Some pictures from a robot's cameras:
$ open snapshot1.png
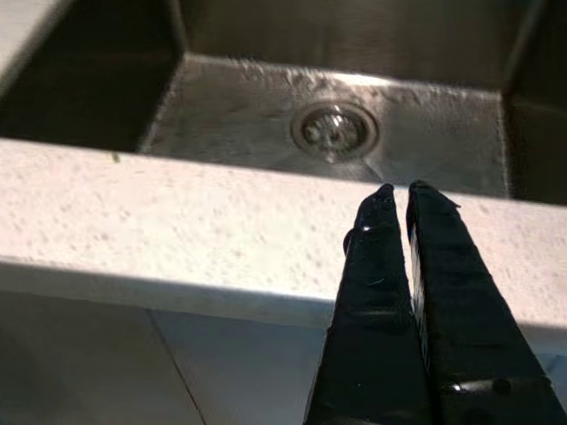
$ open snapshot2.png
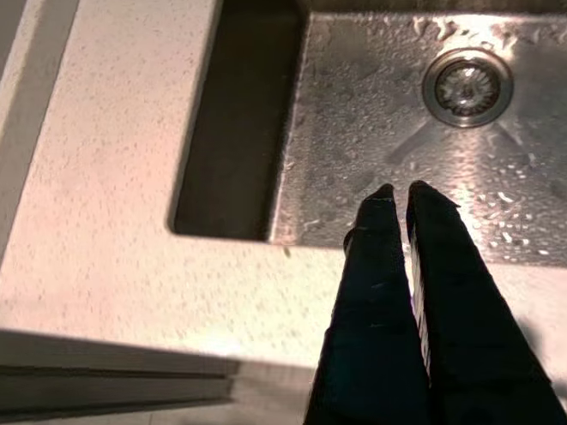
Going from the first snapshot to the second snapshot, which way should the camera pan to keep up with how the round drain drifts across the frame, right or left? Right.
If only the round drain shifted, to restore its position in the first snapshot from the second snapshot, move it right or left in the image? Left.
